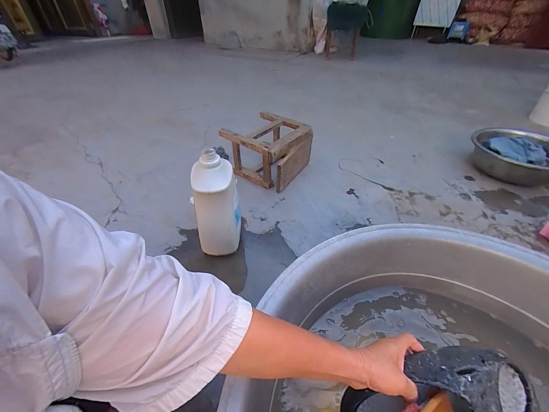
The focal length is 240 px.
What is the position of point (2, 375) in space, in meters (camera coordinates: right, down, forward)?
(-0.154, 0.095, 0.135)

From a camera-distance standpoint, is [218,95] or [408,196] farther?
[218,95]

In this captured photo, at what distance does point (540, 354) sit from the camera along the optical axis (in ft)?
1.57

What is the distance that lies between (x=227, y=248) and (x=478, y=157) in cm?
121.5

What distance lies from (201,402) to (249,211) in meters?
0.58

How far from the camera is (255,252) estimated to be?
783 mm

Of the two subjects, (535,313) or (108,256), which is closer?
(108,256)

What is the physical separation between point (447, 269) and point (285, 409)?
45.9 cm

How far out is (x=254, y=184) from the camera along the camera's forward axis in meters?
1.03

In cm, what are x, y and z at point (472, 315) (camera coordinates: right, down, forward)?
(45.2, 25.0, 54.5)

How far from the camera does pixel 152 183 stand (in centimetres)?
103.9

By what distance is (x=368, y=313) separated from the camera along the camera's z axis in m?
0.55

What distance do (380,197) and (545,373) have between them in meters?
0.64

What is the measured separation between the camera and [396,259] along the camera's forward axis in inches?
22.40

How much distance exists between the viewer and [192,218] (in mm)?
867

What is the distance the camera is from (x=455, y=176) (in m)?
1.07

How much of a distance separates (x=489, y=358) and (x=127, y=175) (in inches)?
48.56

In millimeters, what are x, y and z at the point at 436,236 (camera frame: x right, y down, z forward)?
(369, 69, 543)

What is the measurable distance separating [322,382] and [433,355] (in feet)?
0.67

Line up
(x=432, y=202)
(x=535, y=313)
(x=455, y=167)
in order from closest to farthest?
(x=535, y=313) < (x=432, y=202) < (x=455, y=167)

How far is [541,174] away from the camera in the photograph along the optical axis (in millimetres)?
963

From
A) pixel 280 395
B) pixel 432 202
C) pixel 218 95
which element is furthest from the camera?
pixel 218 95

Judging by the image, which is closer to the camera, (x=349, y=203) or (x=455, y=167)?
(x=349, y=203)
